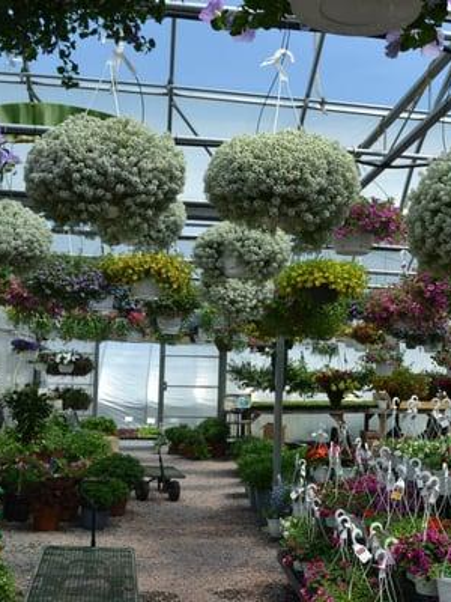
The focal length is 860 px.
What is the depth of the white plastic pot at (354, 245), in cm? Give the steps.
Opposite edges: (333, 243), (375, 243)
Actual size ≈ 23.9 cm
Size in the image = 375 − 333 = 42 px
Distance from the camera = focal length × actual size ÷ size in the image = 860 × 23.9 ÷ 42 = 489.4 cm
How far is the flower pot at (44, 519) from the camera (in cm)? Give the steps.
Opposite edges: (30, 518), (60, 518)
Actual size ≈ 25.3 cm
Size in the image = 60 − 30 = 30 px
Distance from the camera = focal length × actual size ÷ size in the image = 860 × 25.3 ÷ 30 = 725.3 cm
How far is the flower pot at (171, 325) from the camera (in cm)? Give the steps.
Opposite edges: (156, 323), (183, 323)
Actual size ≈ 29.1 cm
Size in the image = 183 − 156 = 27 px
Distance from the camera = focal length × actual size ÷ size in the image = 860 × 29.1 ÷ 27 = 926.9 cm
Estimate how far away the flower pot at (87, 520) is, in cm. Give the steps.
Opposite edges: (78, 518), (109, 518)
Actual size ≈ 27.5 cm
Size in the image = 109 − 78 = 31 px
Distance from the camera = focal length × actual size ÷ size in the image = 860 × 27.5 ÷ 31 = 762.9 cm
